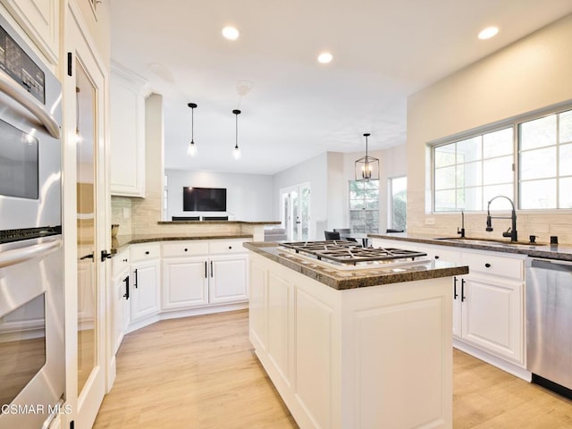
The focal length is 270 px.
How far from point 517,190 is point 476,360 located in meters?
1.59

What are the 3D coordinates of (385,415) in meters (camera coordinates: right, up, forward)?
(0.43, -0.86, 1.16)

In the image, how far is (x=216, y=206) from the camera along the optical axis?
9.59 m

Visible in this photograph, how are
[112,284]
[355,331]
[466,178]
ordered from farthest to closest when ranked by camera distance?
[466,178] > [112,284] > [355,331]

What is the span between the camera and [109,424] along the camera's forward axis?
1509 mm

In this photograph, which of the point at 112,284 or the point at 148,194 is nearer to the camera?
the point at 112,284

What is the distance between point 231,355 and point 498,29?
3549mm

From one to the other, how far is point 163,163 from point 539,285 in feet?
13.0

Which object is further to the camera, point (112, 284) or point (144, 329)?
point (144, 329)

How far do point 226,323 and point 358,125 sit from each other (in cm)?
381

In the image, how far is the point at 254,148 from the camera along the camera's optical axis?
636cm

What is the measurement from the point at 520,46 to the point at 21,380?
380 cm

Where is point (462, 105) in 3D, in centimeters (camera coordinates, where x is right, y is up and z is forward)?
(190, 118, 292)

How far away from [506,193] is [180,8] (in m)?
3.32

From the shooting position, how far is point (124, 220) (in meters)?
3.35

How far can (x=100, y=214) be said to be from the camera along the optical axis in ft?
5.31

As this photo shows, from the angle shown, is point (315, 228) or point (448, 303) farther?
point (315, 228)

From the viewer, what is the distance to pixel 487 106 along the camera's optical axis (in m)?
2.69

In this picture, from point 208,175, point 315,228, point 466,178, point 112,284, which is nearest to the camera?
point 112,284

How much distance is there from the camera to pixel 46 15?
0.93 meters

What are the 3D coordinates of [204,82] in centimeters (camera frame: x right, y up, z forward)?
(-96, 155, 319)

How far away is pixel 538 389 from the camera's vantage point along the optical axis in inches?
71.3

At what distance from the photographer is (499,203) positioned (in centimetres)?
275
